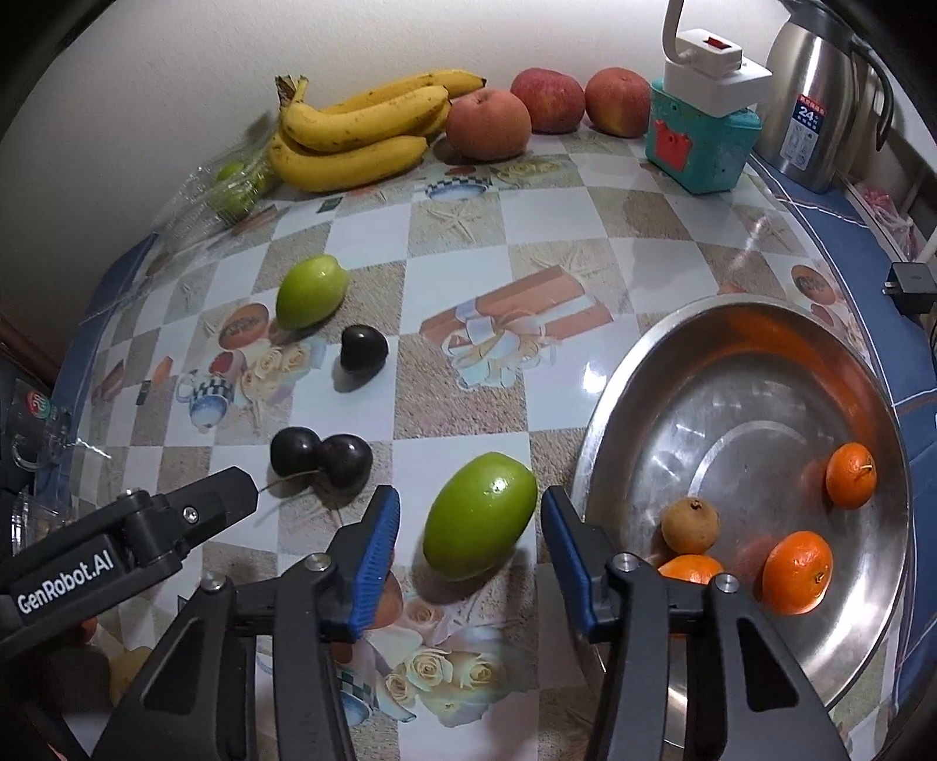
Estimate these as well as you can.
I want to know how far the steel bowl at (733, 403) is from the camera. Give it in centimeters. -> 15.3 cm
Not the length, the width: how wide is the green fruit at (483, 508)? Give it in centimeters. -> 3.4 cm
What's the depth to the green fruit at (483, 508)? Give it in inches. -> 4.9 in
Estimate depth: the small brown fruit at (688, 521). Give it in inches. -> 4.7 in
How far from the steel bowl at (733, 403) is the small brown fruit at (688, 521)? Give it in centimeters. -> 7.9 cm
